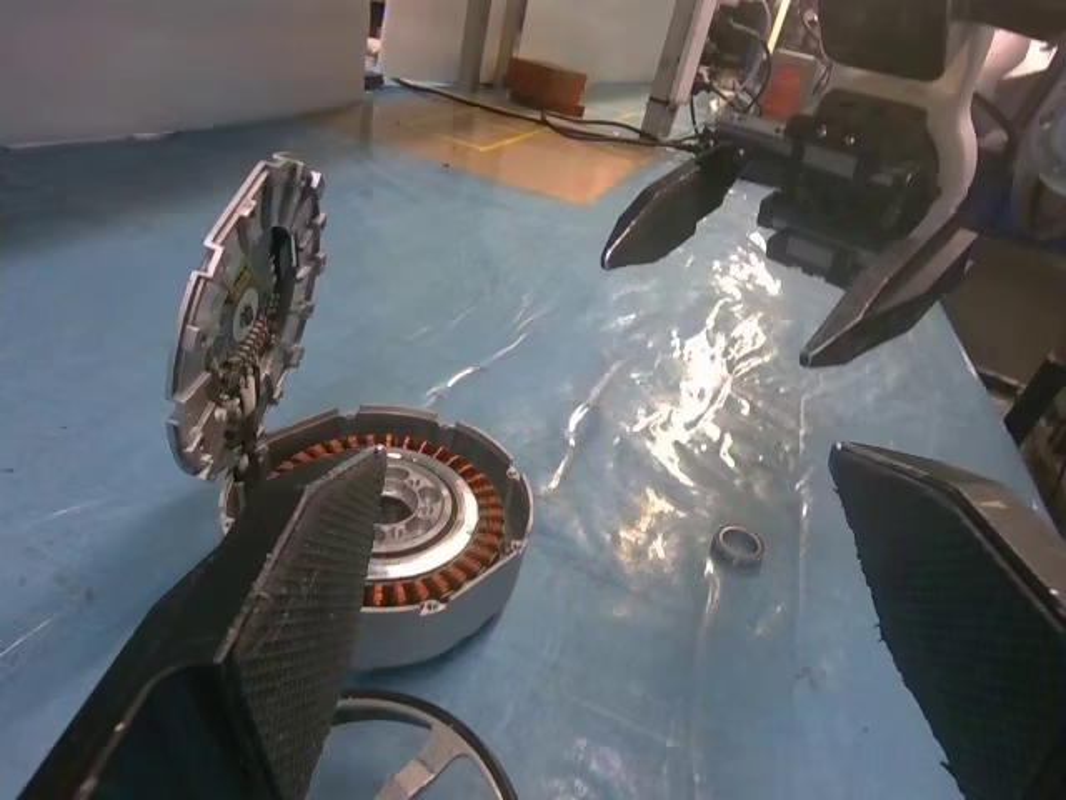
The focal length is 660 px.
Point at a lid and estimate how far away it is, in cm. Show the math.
Location: (245, 307)
Edges: (205, 478), (284, 157)
Apparent span = √((284 − 205)² + (478 − 157)²) = 331 px
Real span ≈ 8.4 cm
Distance from the camera = focal length × real span / apparent span = 660 × 8.4 / 331 = 16.7 cm
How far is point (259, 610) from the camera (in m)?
0.061
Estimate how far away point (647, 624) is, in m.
0.221
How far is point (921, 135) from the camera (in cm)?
20.7
